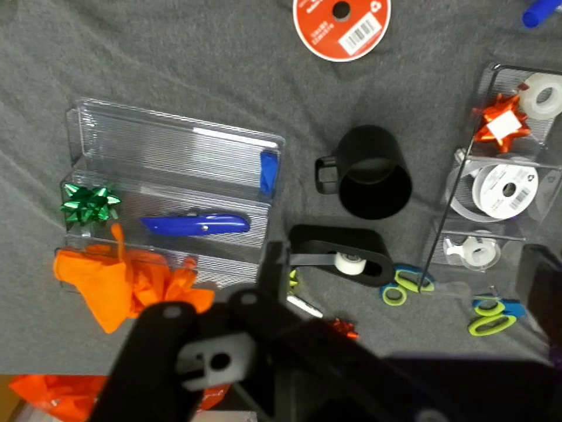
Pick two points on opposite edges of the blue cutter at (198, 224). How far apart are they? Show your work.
Actual span ~ 13.0 cm
Edges: (147, 228), (248, 222)
Span in the image = sqrt((248 - 147)**2 + (228 - 222)**2) = 101 px
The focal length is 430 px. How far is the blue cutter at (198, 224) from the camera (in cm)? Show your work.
Distance from the camera = focal length * actual span / span in the image = 430 * 13.0 / 101 = 55.3 cm
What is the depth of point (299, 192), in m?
0.592
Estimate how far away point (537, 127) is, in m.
0.535
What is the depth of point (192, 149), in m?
0.552
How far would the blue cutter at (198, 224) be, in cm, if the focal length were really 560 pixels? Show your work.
Distance from the camera = focal length * actual span / span in the image = 560 * 13.0 / 101 = 72.1 cm
